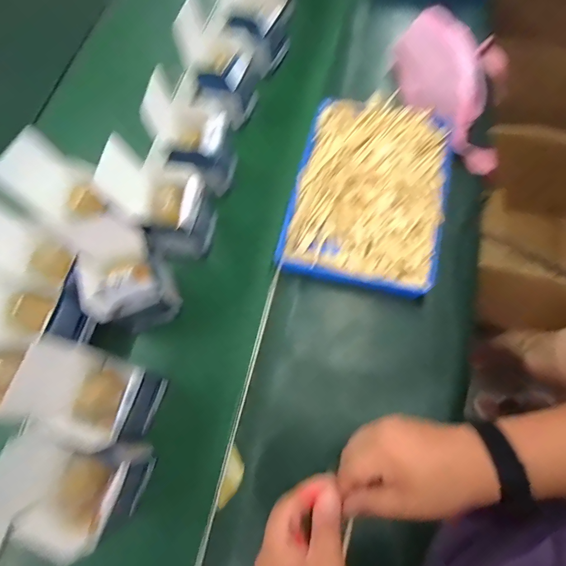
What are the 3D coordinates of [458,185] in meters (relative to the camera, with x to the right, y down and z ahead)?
(0.288, -0.160, 0.582)

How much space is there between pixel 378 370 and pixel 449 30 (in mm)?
582

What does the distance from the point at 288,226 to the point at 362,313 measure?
0.20 m

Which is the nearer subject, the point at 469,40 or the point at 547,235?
the point at 469,40

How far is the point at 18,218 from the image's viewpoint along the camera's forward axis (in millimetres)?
494

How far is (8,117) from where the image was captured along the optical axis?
4.078 ft

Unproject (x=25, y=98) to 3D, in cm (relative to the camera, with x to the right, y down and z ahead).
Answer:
(-91.9, -65.7, 126.1)

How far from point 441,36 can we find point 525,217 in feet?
2.28

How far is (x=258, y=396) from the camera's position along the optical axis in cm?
57.6

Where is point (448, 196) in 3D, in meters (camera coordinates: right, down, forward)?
(0.262, -0.137, 0.558)

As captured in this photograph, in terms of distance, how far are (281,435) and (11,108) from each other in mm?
1447

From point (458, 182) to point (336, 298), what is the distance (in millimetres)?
278

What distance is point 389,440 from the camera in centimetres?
30.6

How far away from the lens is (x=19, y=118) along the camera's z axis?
49.73 inches

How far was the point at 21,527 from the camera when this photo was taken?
1.141 ft

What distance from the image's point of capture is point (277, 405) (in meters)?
0.58

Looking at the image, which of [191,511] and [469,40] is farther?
[191,511]

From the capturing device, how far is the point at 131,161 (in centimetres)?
48.8

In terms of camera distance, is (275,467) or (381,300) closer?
(275,467)

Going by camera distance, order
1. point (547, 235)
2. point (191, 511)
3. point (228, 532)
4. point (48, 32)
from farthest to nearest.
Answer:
point (48, 32) → point (547, 235) → point (191, 511) → point (228, 532)

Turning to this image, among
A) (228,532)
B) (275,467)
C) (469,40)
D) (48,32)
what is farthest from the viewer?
(48,32)

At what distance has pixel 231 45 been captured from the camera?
0.61 metres

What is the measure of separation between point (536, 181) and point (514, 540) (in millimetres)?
966
